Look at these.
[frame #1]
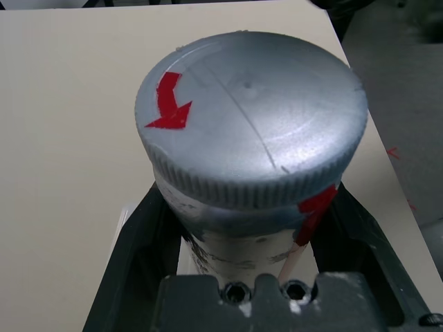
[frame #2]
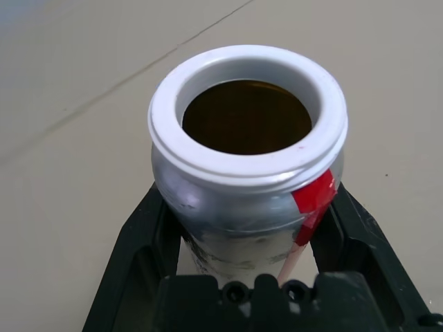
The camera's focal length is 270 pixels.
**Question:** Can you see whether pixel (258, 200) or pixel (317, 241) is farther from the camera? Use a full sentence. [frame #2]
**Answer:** Between pixel (258, 200) and pixel (317, 241), the greater distance from the camera belongs to pixel (317, 241).

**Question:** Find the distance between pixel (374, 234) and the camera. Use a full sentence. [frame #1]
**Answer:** From the lens, pixel (374, 234) is about 7.6 centimeters away.

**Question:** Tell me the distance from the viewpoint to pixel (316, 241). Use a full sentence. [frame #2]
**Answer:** The range from the camera to pixel (316, 241) is 9.7 centimeters.

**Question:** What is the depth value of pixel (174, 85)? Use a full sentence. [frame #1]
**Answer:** The distance between the lens and pixel (174, 85) is 7.3 centimeters.

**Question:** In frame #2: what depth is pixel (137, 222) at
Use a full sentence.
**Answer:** The camera's distance to pixel (137, 222) comes out to 8.4 centimeters.

